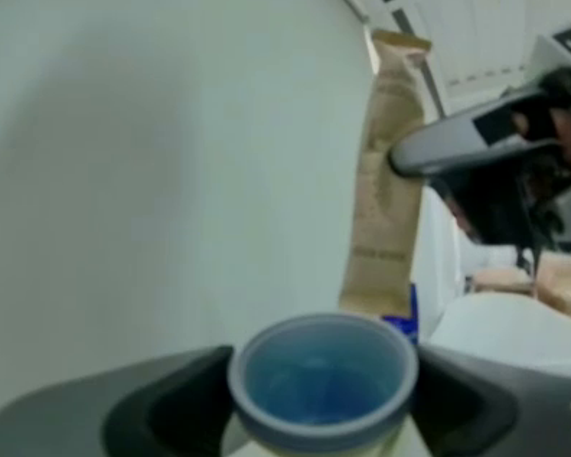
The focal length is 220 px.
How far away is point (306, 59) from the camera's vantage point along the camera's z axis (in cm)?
57.2

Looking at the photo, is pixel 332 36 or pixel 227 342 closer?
pixel 227 342

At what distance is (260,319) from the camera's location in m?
0.380

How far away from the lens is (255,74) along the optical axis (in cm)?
42.9

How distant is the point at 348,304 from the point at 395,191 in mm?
84

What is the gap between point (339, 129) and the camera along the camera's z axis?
665 mm

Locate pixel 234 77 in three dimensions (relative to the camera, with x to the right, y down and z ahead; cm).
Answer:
(-10.8, -29.9, 38.7)

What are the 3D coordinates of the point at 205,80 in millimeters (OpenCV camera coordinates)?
(-147, -261, 342)

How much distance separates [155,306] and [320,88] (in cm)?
69.9

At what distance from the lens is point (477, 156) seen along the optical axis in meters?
0.088

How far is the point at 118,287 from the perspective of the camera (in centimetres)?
23.4

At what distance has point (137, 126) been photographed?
265mm

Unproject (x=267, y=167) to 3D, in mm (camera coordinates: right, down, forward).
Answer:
(-37, -121, 431)

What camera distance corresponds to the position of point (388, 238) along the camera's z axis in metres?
0.130

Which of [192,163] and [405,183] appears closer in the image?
[405,183]

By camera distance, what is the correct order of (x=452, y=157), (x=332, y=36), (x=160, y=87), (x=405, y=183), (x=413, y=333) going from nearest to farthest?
1. (x=452, y=157)
2. (x=405, y=183)
3. (x=413, y=333)
4. (x=160, y=87)
5. (x=332, y=36)

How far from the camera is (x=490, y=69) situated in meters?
1.556

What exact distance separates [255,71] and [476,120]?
18.87 inches

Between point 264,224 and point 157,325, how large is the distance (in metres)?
0.244

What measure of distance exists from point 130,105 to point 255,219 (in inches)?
10.54

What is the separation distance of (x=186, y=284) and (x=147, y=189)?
14.0cm

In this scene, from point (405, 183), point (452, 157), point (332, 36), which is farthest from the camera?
point (332, 36)

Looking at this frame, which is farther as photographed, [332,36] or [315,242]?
[332,36]
